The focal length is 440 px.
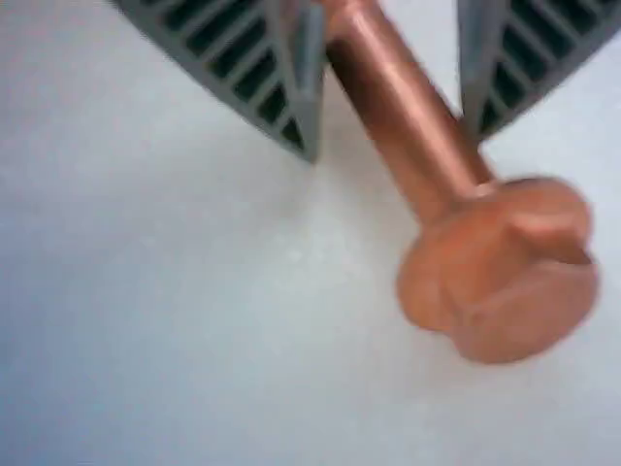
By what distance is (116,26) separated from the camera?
124 millimetres

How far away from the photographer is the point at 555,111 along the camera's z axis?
0.367 feet

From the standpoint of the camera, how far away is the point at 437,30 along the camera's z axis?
0.118 m

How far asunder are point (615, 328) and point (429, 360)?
0.195ft

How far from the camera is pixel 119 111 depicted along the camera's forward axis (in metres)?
0.135

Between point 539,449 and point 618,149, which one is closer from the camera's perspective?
point 618,149

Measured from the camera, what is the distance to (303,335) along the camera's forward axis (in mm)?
163

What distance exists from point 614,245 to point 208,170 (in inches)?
4.72

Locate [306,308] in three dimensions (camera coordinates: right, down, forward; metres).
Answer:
(-0.001, 0.027, 0.156)

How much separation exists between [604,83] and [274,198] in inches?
3.62

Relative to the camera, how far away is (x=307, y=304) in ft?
0.509

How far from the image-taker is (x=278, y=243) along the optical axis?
0.145 m

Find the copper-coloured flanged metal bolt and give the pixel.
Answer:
[427, 184]

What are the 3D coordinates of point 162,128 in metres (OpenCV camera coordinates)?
(-0.045, -0.032, 0.134)

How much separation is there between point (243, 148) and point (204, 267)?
4.9cm

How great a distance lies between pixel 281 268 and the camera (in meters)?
0.150

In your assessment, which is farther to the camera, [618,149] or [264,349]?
[264,349]
